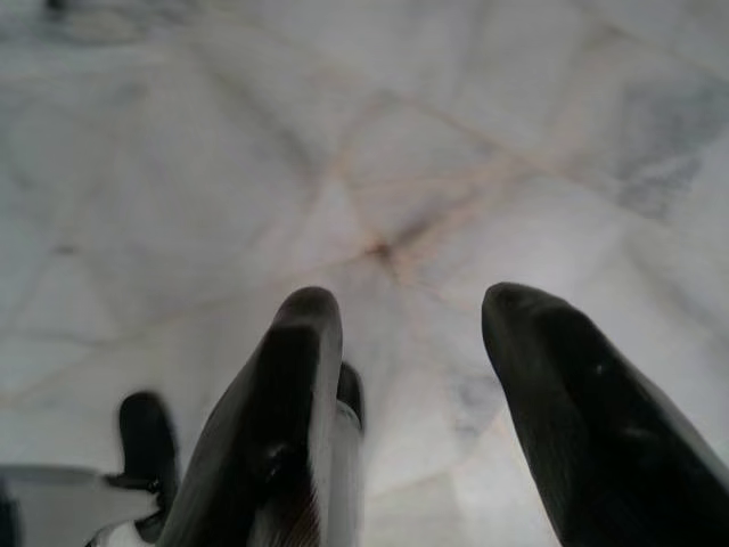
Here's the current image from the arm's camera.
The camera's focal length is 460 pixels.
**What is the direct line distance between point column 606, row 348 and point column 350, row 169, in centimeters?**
About 63.6 cm apart.

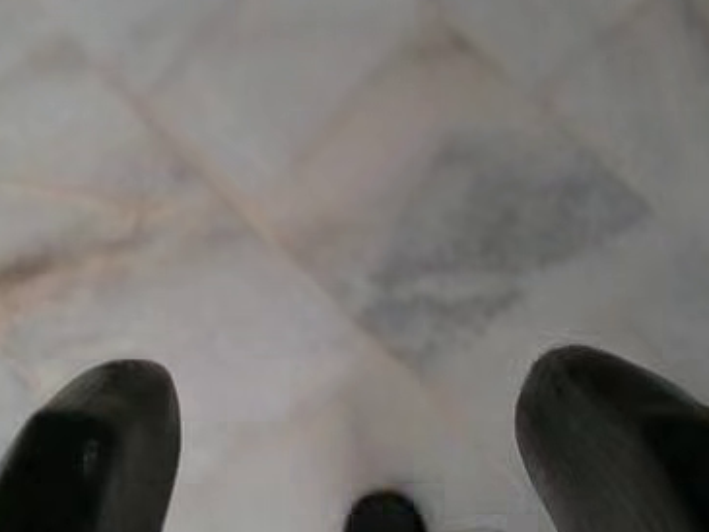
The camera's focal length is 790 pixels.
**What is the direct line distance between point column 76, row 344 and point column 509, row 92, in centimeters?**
About 44.0 cm apart.

